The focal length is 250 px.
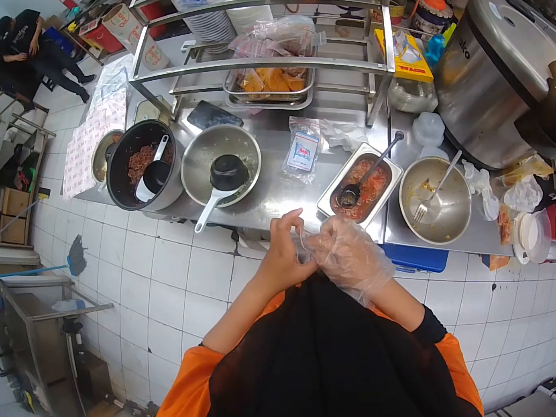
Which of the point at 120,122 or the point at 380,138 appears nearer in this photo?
the point at 380,138

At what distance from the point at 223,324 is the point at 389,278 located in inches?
11.31

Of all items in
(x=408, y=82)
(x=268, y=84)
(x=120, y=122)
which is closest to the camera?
(x=268, y=84)

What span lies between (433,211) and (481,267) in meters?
1.127

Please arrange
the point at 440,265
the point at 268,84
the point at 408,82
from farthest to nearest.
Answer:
the point at 440,265
the point at 408,82
the point at 268,84

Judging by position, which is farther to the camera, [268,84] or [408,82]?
[408,82]

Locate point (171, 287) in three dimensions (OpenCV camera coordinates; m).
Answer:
(-0.723, 0.540, 1.505)

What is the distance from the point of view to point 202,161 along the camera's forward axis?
597mm

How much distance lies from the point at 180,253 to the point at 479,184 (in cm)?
158.9

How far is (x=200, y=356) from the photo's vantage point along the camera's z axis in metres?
0.336

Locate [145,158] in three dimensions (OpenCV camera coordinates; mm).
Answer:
(-379, -140, 620)

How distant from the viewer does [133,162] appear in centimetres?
60.9

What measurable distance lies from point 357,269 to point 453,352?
0.816 feet

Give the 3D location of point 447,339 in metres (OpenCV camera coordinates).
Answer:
(0.297, 0.232, 0.311)

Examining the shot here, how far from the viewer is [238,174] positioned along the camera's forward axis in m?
0.575

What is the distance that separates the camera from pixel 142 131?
66.1 cm

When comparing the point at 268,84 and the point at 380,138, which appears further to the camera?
the point at 380,138

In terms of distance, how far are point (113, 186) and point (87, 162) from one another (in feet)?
1.100

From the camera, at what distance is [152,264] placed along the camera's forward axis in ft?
5.009

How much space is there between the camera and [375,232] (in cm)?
56.8

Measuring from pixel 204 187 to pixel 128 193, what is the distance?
232mm

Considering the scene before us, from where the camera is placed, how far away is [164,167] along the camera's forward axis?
600mm

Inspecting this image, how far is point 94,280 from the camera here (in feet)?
5.378
